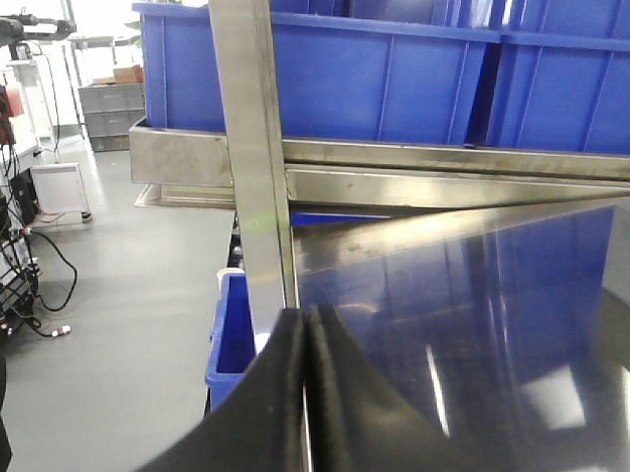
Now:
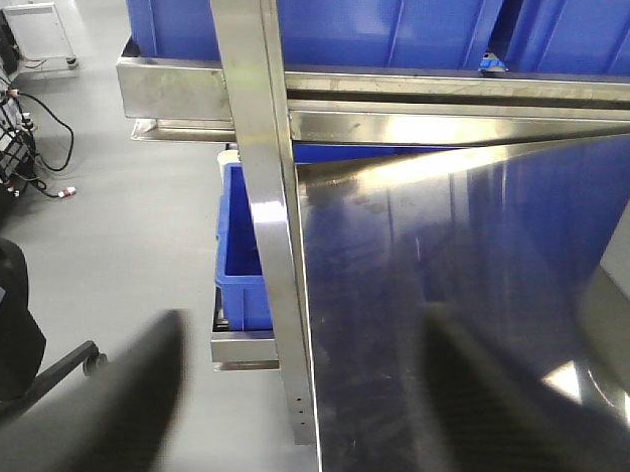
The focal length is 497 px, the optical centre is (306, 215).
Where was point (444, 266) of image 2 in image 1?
[442, 288]
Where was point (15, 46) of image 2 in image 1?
[35, 201]
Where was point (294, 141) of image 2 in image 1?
[290, 202]
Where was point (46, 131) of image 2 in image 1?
[50, 276]
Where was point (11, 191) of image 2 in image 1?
[4, 329]
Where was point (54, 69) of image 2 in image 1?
[68, 223]
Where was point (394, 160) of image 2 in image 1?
[387, 220]
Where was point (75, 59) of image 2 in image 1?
[90, 214]
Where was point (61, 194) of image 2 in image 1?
[55, 333]
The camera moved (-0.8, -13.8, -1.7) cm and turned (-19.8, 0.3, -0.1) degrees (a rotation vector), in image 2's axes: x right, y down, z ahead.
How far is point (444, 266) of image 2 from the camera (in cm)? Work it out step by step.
In image 1: (442, 288)
Lens distortion: small
Corrected for the turn = (442, 288) rotated by (19.8, -0.3, 0.1) degrees = (440, 115)
Shift in y = 115 - 266 = -151 px
Pixels from centre = 115 - 215 = -100 px
Depth = (focal length * move down - pixels from centre * move ahead) / shift = (497 * (-13.8) - (-100) * (-1.7)) / (-151) = (-6858.6 - 170) / (-151) = -7028.6 / (-151) = 46.5 cm
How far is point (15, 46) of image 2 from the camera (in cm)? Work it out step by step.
In image 1: (35, 201)
Lens distortion: small
Corrected for the turn = (35, 201) rotated by (19.8, -0.3, 0.1) degrees = (12, 19)
Shift in y = 19 - 46 = -27 px
Pixels from centre = 19 - 215 = -196 px
Depth = (focal length * move down - pixels from centre * move ahead) / shift = (497 * (-13.8) - (-196) * (-1.7)) / (-27) = (-6858.6 - 333.2) / (-27) = -7191.8 / (-27) = 266.4 cm
